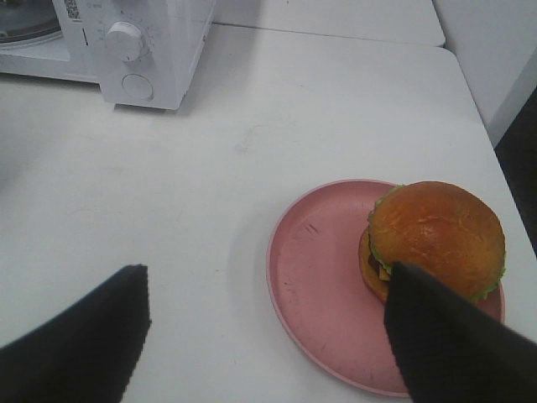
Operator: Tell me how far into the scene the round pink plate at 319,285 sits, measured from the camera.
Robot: 39.0 centimetres.
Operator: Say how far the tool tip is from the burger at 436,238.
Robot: 24.0 centimetres.
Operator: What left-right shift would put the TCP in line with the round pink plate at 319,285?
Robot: 5.2 centimetres right.
